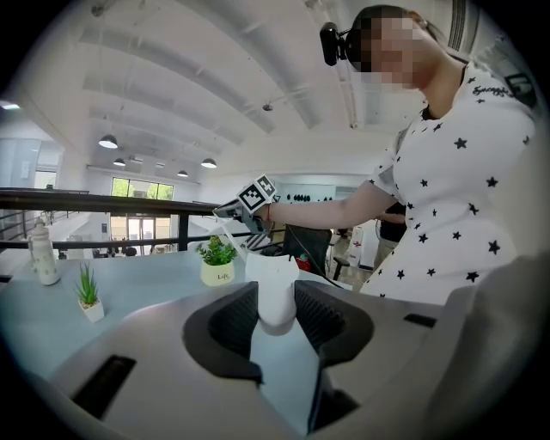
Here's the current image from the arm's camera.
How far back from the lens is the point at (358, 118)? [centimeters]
It's 217.0 cm away.
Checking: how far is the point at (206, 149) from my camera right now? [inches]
It's about 170.2 in away.
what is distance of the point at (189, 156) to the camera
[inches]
It's 186.7 in away.
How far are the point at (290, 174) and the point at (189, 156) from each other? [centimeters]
453.8 cm or so.
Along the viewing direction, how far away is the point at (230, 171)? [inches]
About 189.6 in.
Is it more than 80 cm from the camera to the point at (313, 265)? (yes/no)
yes
